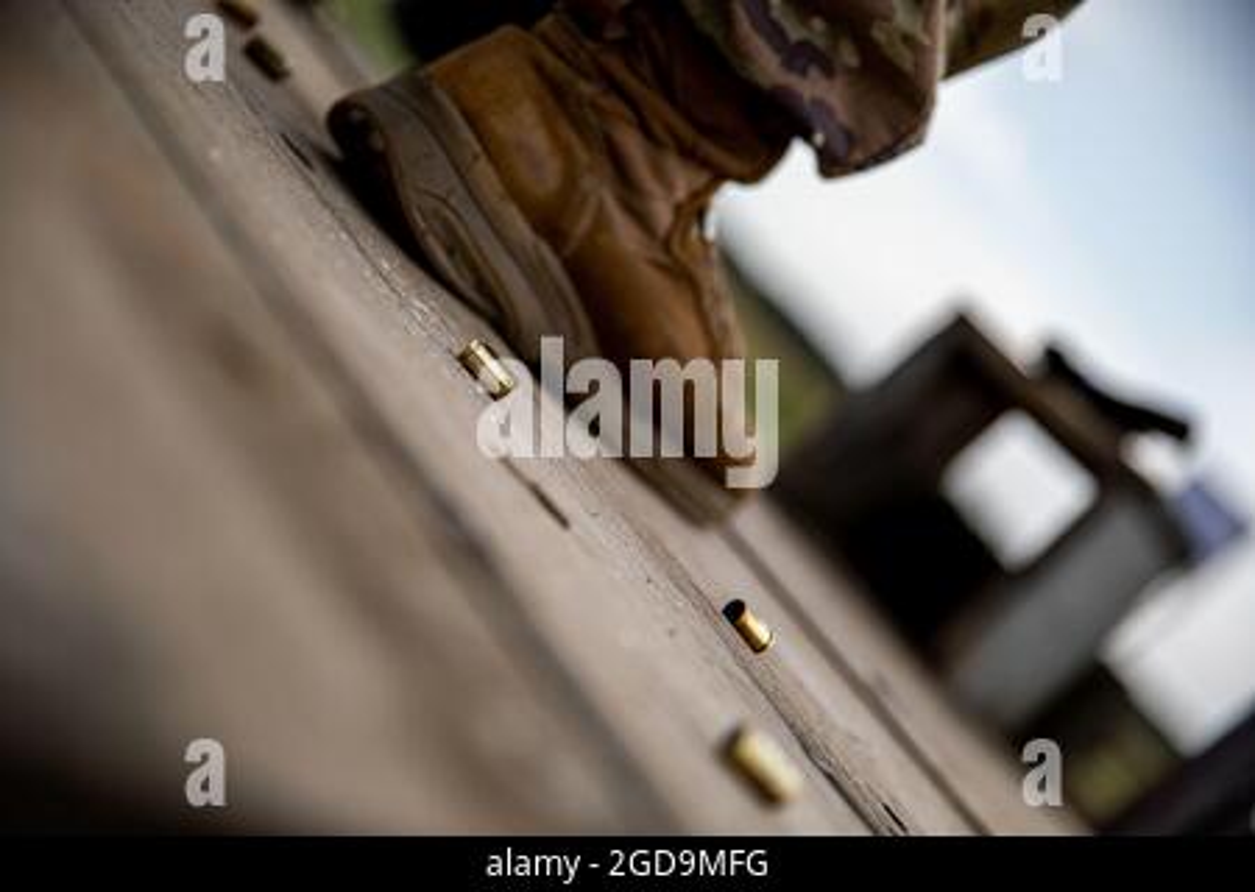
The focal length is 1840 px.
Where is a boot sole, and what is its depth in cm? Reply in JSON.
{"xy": [483, 241], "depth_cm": 96.4}
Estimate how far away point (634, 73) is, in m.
1.040
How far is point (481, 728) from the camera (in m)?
0.525
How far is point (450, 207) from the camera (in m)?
0.948
